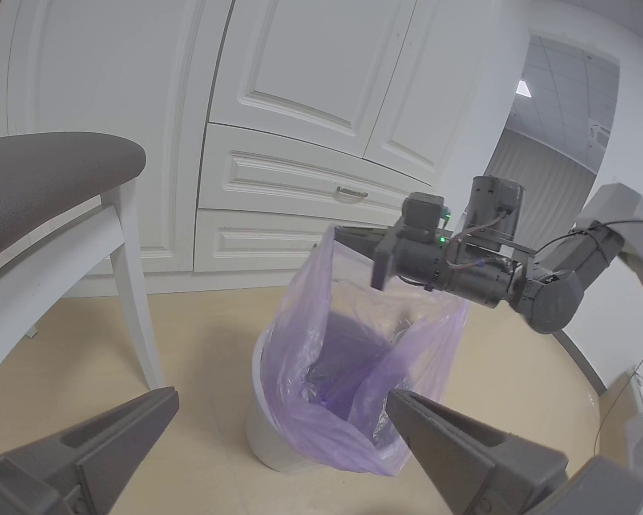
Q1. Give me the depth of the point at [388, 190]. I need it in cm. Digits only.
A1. 71.4

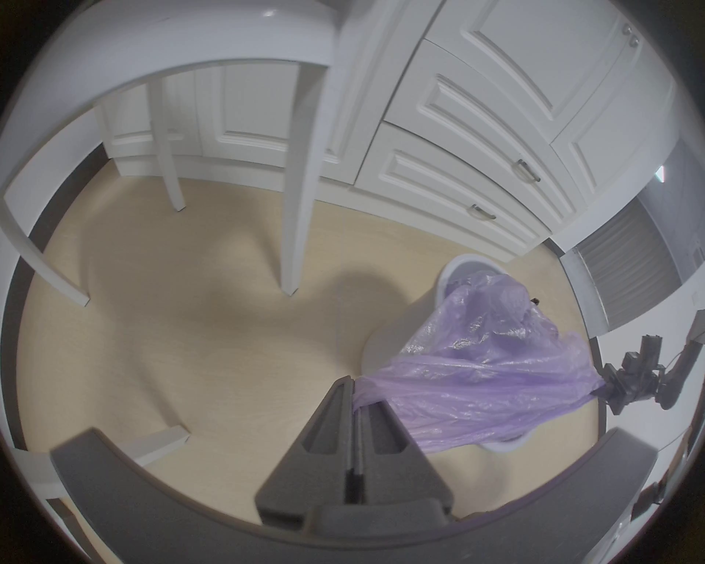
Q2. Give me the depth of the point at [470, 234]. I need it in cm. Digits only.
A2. 60.0

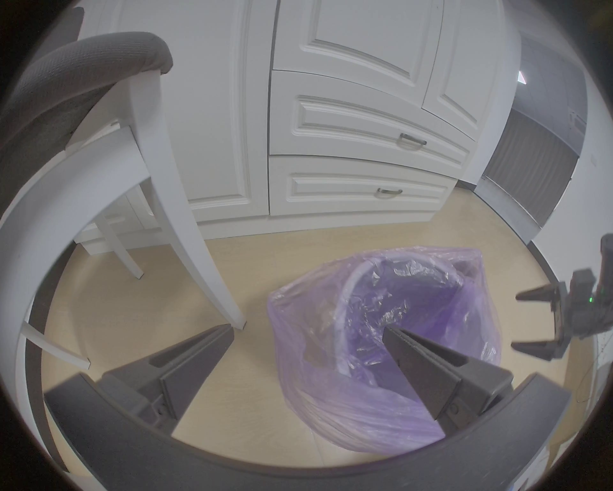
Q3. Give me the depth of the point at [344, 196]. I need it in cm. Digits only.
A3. 49.9

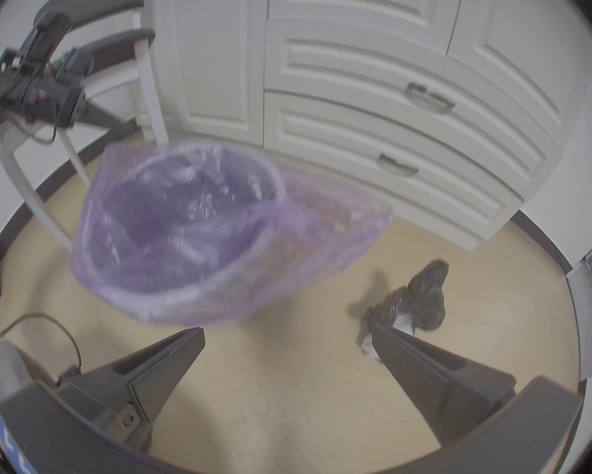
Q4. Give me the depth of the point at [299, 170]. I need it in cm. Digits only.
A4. 55.7

